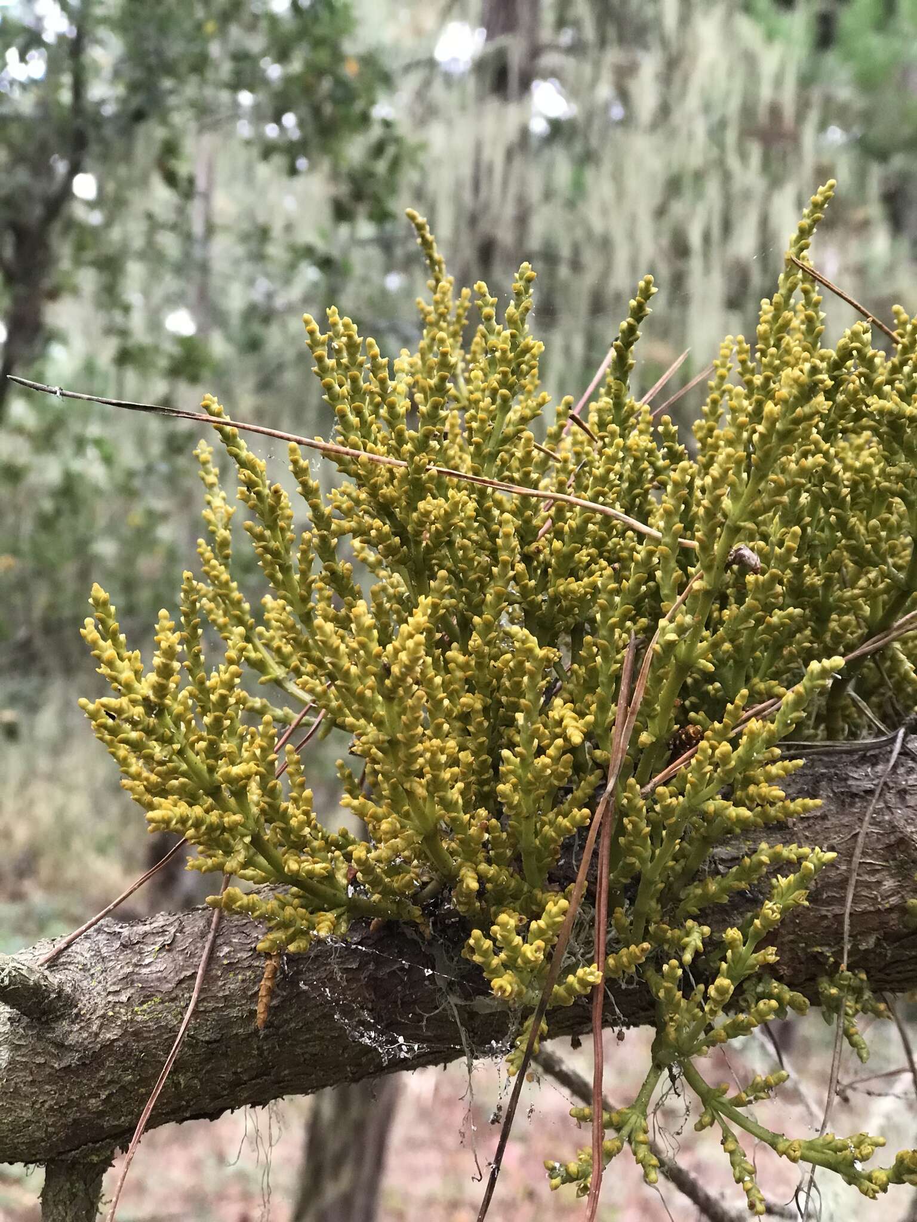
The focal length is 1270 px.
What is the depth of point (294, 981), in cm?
21.7
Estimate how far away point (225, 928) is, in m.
0.224
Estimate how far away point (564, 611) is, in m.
0.219
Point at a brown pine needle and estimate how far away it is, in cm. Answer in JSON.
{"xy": [113, 904], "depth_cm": 23.6}
